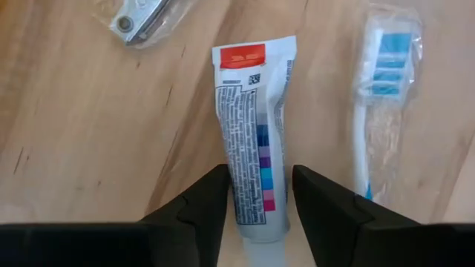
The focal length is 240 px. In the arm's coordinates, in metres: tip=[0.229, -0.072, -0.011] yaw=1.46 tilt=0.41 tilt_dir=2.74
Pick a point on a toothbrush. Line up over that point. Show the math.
Toothbrush: pixel (390, 67)
Going straight down, the gripper lands at: (261, 177)
Offset right in the image ≈ 0.054 m
Offset up in the image ≈ 0.048 m
Image right, in the arm's axes = (cos(yaw), sin(yaw)) = (cos(1.46), sin(1.46)) = (0.111, 0.994)
Image up, in the arm's axes = (-sin(yaw), cos(yaw)) = (-0.994, 0.111)
Move = offset right · image right + offset up · image up = 0.054 · (0.111, 0.994) + 0.048 · (-0.994, 0.111) = (-0.042, 0.059) m
Goal = tip + move = (0.229, -0.072) + (-0.042, 0.059) = (0.187, -0.013) m
Length of the move = √((-0.042)² + 0.059²) = 0.072 m
Lined up to begin with (within 0.02 m)? 0.072 ≥ 0.02, so no
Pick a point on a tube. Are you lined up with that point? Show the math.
Tube: pixel (251, 133)
Going straight down, the gripper lands at: (261, 177)
Offset right in the image ≈ -0.007 m
Offset up in the image ≈ 0.019 m
Image right, in the arm's axes = (cos(yaw), sin(yaw)) = (cos(1.46), sin(1.46)) = (0.111, 0.994)
Image up, in the arm's axes = (-sin(yaw), cos(yaw)) = (-0.994, 0.111)
Move = offset right · image right + offset up · image up = -0.007 · (0.111, 0.994) + 0.019 · (-0.994, 0.111) = (-0.020, -0.005) m
Goal = tip + move = (0.229, -0.072) + (-0.020, -0.005) = (0.209, -0.077) m
Length of the move = √((-0.020)² + (-0.005)²) = 0.021 m
Lined up (within 0.02 m)? 0.021 ≥ 0.02, so no
